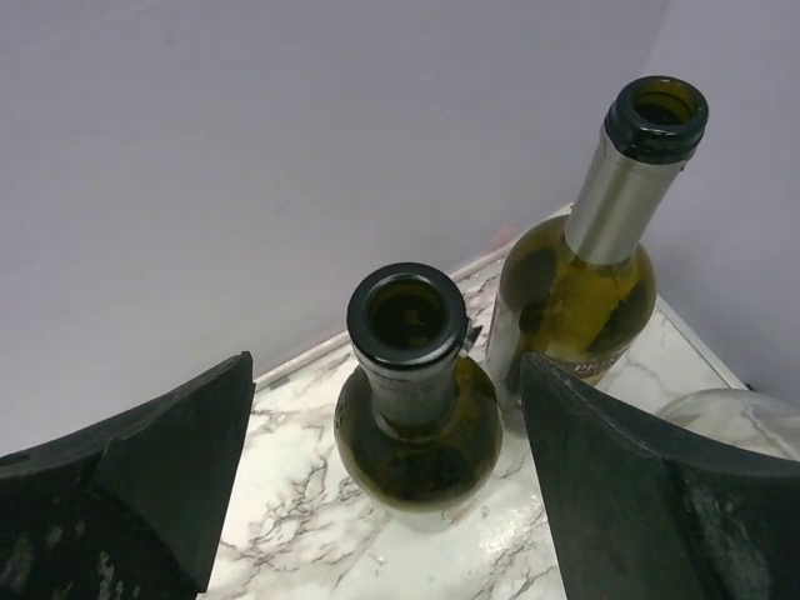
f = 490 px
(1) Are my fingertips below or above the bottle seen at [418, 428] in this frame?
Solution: above
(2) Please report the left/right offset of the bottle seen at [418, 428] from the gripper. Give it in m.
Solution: right 0.011 m
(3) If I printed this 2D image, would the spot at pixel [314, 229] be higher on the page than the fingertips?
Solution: yes
